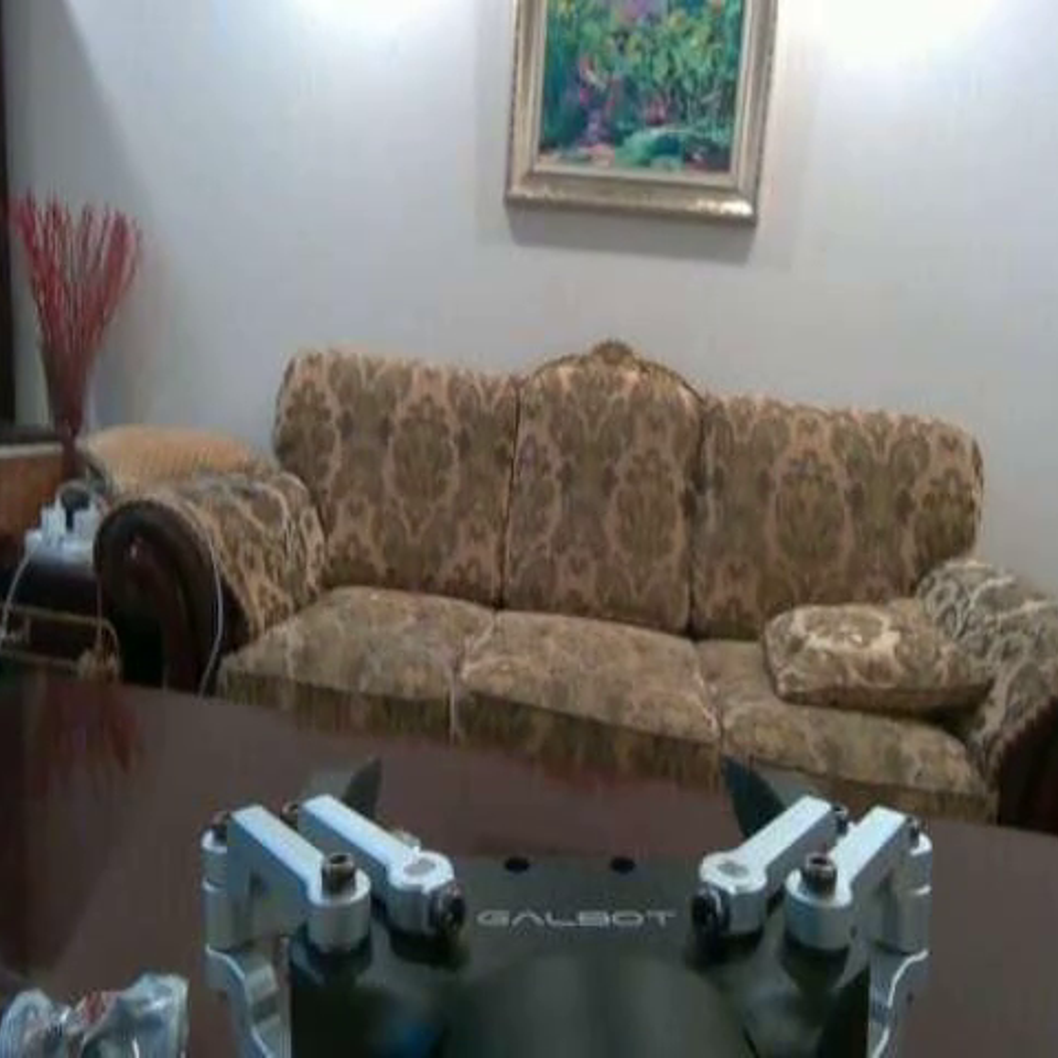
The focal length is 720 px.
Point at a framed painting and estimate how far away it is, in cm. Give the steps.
Position in the image: (638, 93)
Edge pixels: (514, 97), (765, 111)
Apparent size = sqrt((765 - 514)**2 + (111 - 97)**2) = 251 px
Real size ~ 78.2 cm
Distance from the camera = focal length * real size / apparent size = 720 * 78.2 / 251 = 224.3 cm
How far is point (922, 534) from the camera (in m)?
1.932
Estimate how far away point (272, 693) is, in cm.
154.8
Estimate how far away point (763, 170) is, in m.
2.225
